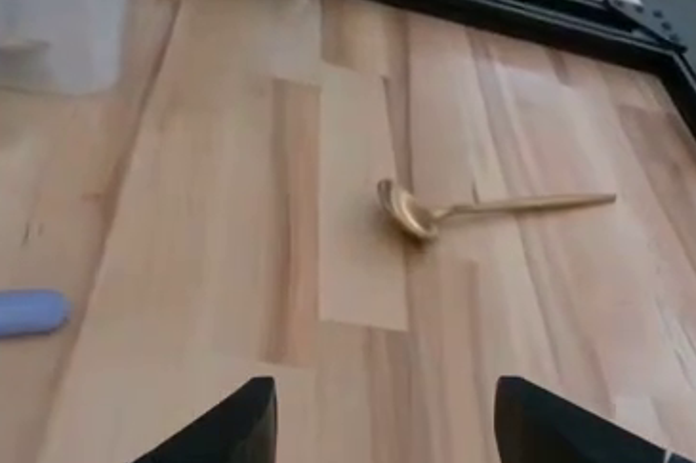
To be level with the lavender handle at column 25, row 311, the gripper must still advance 11.2 centimeters.
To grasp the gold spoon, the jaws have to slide right.
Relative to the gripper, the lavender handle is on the left.
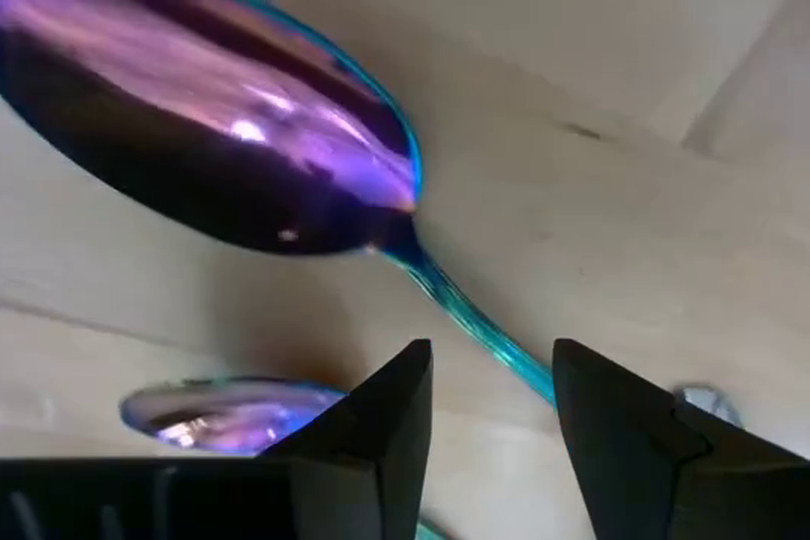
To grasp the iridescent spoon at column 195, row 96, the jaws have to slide left.
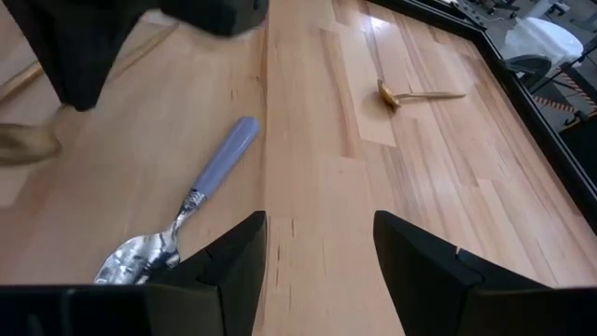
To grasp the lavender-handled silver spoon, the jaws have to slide left.
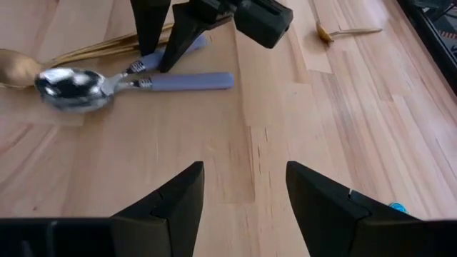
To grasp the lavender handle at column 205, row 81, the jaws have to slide left.
